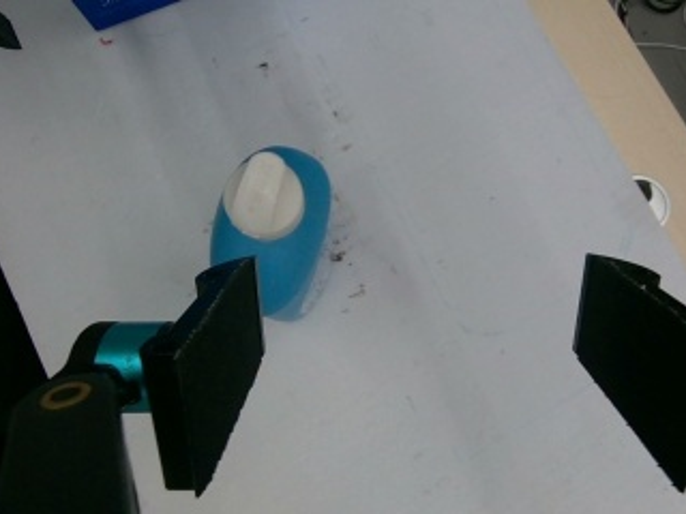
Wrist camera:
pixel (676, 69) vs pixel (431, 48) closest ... pixel (431, 48)
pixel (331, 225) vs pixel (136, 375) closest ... pixel (136, 375)
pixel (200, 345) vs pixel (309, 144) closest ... pixel (200, 345)
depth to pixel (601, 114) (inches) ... 16.8
